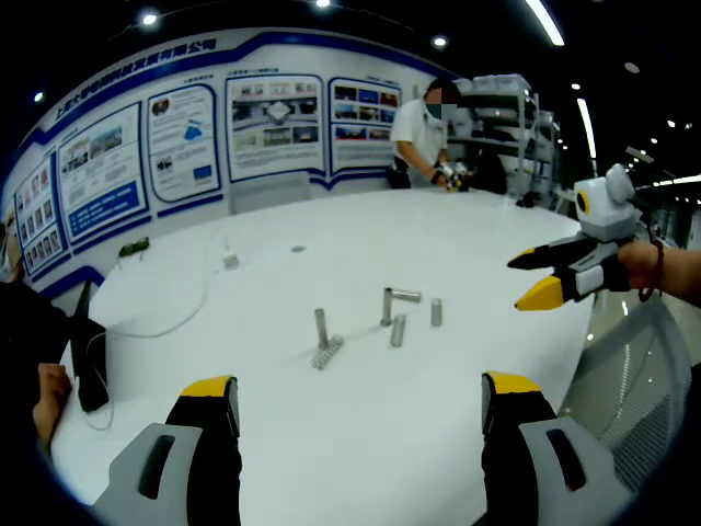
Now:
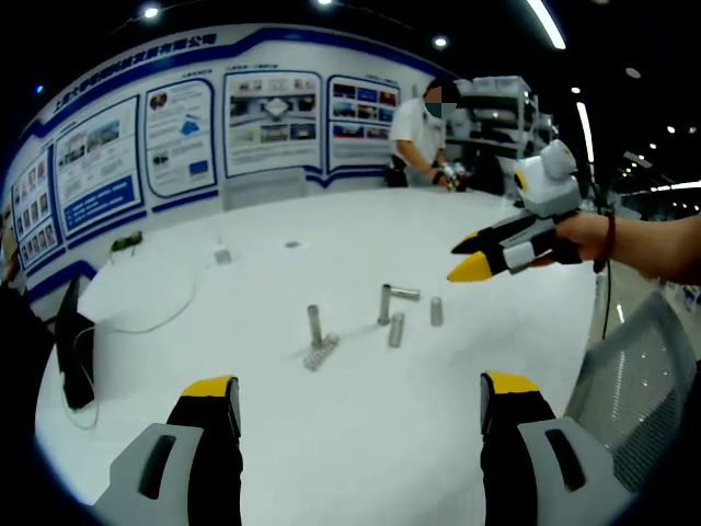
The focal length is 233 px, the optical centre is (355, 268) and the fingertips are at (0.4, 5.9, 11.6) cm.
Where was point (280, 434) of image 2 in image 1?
[288, 430]
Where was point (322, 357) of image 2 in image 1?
[329, 358]
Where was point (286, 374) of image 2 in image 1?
[293, 374]
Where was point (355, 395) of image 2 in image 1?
[359, 392]
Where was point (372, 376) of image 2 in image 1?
[376, 374]
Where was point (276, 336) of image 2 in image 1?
[284, 339]
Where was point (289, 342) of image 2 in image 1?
[296, 343]
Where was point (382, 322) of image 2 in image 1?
[385, 323]
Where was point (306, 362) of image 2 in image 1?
[313, 362]
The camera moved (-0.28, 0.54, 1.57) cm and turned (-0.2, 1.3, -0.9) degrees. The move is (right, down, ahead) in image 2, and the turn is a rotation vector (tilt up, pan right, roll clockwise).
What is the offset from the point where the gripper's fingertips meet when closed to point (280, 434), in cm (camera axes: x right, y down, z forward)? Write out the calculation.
In image 1: (288, 430)
Lens distortion: too large to triangulate
Estimated depth ≈ 16.5 cm
Right of the camera ≈ -6.8 cm
Down from the camera ≈ 15.1 cm
Offset = (right, down, depth) − fingertips = (-6.8, 15.1, 16.5) − (0.4, 5.9, 11.6) = (-7.2, 9.2, 4.9) cm
Between the fingers? no
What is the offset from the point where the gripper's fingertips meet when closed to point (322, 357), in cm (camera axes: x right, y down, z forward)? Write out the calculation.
In image 1: (329, 358)
Lens distortion: small
Without the rotation = (329, 358) rotated by (0.2, -1.3, 0.9) degrees = (322, 357)
Parallax in x = 322 − 322 = 0 px, too small to triangulate
Estimated depth ≈ 25.3 cm
Right of the camera ≈ -3.8 cm
Down from the camera ≈ 10.3 cm
Offset = (right, down, depth) − fingertips = (-3.8, 10.3, 25.3) − (0.4, 5.9, 11.6) = (-4.2, 4.4, 13.7) cm
Between the fingers? no
